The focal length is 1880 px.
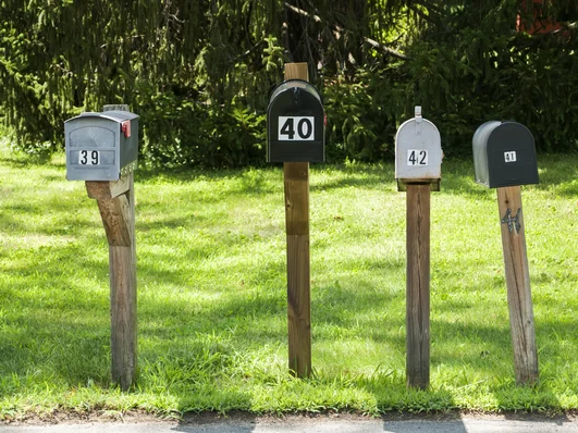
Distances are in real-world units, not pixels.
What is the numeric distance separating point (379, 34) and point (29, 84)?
5.44 meters

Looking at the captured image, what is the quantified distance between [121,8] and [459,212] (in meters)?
7.90

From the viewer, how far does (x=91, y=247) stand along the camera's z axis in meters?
17.9

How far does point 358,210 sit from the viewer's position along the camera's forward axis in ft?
68.1

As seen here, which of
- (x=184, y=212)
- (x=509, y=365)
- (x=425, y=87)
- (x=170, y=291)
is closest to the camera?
(x=509, y=365)

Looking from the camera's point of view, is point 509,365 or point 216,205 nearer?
point 509,365

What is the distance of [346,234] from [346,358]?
25.7ft

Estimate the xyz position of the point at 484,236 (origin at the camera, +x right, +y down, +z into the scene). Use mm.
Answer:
(1879, 193, 18042)

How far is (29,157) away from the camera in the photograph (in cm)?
2839

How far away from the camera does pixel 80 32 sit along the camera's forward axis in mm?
26180

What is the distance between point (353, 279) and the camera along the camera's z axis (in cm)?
1547

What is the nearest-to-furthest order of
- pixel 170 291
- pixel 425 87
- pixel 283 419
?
pixel 283 419 < pixel 170 291 < pixel 425 87

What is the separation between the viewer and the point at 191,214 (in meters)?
21.0

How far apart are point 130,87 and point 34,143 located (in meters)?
3.21

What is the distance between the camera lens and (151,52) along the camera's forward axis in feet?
89.4

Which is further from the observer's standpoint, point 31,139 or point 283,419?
point 31,139

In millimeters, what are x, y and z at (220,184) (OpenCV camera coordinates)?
(-882, -413, 24221)

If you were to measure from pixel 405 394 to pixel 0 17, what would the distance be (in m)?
19.0

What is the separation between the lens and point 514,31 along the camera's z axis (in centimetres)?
2752

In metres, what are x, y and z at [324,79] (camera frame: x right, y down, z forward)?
(0.53, -2.03, 27.94)

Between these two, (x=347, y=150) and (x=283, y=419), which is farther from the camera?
(x=347, y=150)

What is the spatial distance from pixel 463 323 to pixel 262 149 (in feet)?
45.0

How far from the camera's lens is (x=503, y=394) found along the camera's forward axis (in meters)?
9.40
